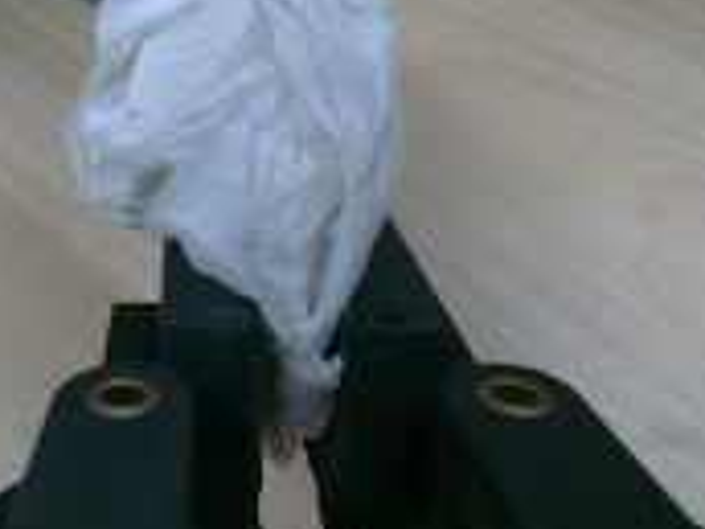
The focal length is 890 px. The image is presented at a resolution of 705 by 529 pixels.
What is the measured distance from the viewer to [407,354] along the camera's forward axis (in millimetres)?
79

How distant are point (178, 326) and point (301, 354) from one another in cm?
1.2

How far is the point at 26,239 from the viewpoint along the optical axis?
0.146 m

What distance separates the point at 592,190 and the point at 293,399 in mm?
90

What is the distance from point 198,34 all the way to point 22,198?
7.7 centimetres

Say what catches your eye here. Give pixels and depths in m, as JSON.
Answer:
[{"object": "crumpled white tissue", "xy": [247, 96], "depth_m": 0.083}]

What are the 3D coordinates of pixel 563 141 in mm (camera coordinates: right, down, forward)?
(36, -22, 163)

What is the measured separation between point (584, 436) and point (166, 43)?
52 millimetres

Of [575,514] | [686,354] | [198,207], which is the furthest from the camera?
[686,354]

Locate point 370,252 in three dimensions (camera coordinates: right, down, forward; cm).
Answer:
(0.1, -0.1, 9.1)

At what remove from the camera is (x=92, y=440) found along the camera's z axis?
6.5 cm

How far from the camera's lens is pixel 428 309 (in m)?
0.081

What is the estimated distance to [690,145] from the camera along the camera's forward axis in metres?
0.165

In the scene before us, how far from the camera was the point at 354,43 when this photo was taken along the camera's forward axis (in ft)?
0.286

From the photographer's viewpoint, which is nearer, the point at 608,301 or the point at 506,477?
the point at 506,477

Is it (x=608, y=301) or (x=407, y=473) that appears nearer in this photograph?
(x=407, y=473)

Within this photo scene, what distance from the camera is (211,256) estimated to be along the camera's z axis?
0.274ft

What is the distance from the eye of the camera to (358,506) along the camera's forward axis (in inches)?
3.27
